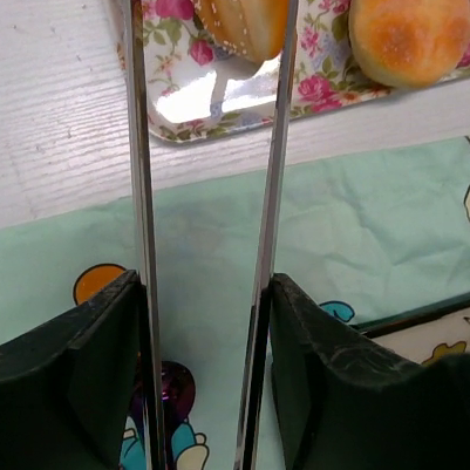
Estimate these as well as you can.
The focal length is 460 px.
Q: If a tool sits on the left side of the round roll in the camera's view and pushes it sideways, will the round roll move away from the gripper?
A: yes
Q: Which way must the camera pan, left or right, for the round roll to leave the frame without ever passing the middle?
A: left
